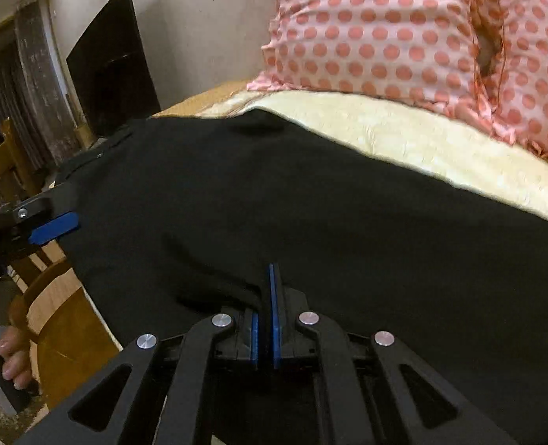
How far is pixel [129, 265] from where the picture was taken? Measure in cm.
15 cm.
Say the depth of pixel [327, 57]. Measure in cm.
35 cm.
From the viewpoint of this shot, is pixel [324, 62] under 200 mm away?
No.
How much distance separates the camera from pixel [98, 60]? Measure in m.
0.69 m.
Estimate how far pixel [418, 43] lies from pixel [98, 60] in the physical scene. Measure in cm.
121 cm.
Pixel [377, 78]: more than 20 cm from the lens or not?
Yes.
